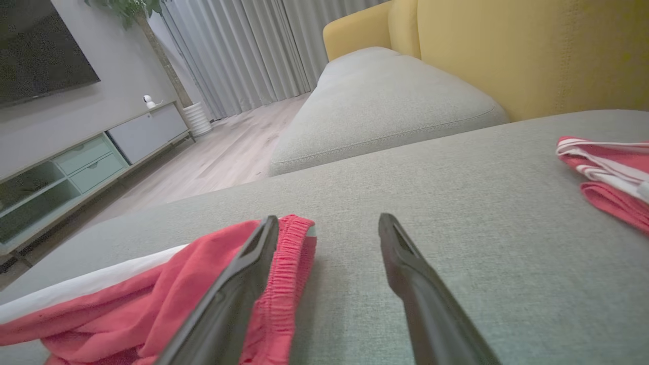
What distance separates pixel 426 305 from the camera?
0.07 metres

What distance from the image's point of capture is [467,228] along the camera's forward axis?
0.20 m

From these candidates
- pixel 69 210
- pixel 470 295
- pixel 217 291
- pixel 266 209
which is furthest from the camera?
pixel 69 210

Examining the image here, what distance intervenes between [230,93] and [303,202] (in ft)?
12.79

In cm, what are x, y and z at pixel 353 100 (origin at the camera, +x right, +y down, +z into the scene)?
(7.9, -28.7, 70.1)

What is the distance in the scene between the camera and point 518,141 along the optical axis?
0.29 meters

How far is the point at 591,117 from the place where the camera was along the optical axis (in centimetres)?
30.8

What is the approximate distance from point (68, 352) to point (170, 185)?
194.2 centimetres

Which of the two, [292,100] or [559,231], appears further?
[292,100]

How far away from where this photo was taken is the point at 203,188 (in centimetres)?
155.5

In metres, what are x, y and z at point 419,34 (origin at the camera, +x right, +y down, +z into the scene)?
(0.488, -0.875, 1.279)

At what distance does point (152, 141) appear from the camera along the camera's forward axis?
2.31 meters

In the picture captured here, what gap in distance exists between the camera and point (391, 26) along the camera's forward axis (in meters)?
2.01

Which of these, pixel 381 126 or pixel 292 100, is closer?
pixel 381 126

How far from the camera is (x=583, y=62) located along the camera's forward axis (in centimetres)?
38.0

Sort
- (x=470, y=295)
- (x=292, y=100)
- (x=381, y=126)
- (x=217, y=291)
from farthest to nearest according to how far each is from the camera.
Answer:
(x=292, y=100), (x=381, y=126), (x=470, y=295), (x=217, y=291)

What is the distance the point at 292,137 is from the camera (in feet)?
2.12

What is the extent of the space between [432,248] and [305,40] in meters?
3.61

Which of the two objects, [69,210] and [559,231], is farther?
[69,210]

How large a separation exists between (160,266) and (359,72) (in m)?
1.12

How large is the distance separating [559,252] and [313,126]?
565mm

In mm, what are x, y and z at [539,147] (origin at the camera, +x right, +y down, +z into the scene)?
(234, -60, 266)

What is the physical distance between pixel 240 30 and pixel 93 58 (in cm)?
166.9
